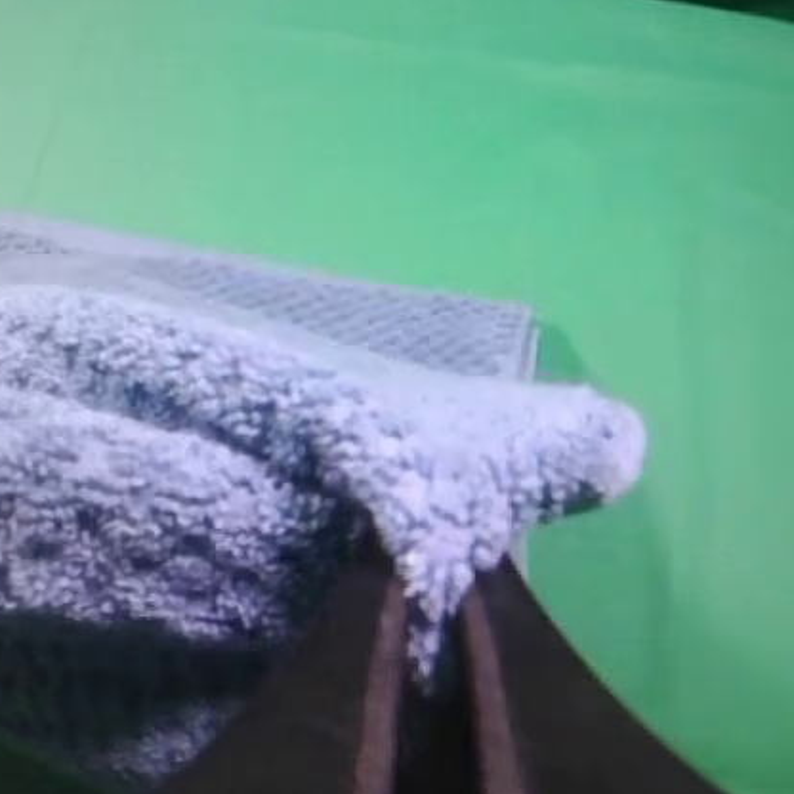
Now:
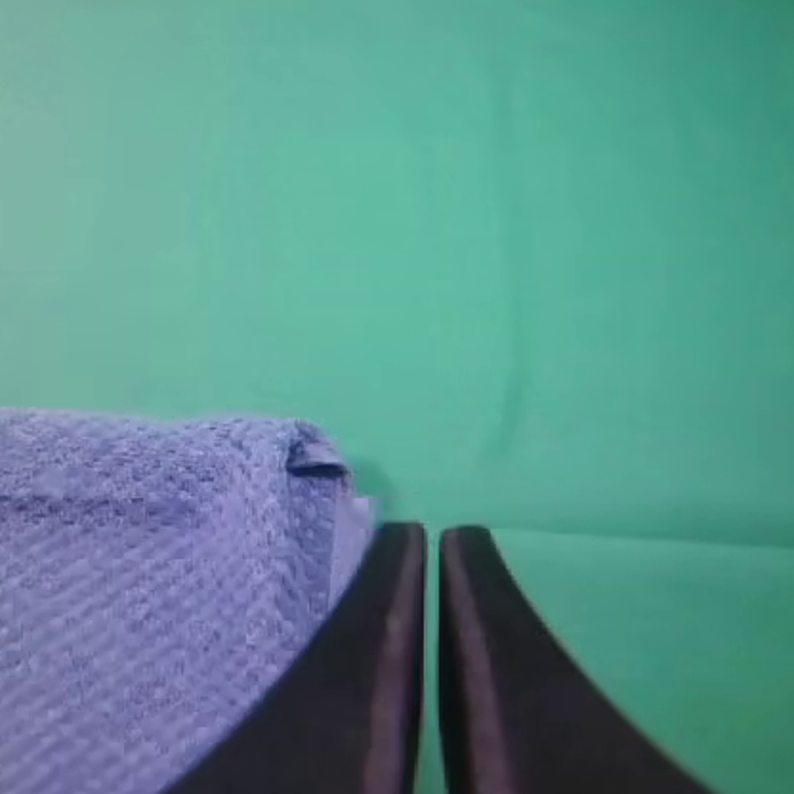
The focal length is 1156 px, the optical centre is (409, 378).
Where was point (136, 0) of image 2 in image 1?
[338, 136]
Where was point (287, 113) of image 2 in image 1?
[477, 258]
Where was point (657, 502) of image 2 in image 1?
out of view
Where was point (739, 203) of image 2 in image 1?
out of view
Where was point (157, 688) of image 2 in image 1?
out of view
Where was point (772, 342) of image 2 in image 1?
out of view
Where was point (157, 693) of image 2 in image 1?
out of view
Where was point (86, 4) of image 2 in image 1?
[290, 137]
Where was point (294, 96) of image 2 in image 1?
[487, 241]
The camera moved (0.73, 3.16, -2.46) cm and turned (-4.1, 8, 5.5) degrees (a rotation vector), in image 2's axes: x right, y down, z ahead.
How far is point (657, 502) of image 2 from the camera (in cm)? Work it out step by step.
Match in image 1: out of view, so can't triangulate
Depth ≈ 49.6 cm
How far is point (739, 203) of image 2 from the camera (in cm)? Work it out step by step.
Match in image 1: out of view, so can't triangulate
Depth ≈ 55.1 cm
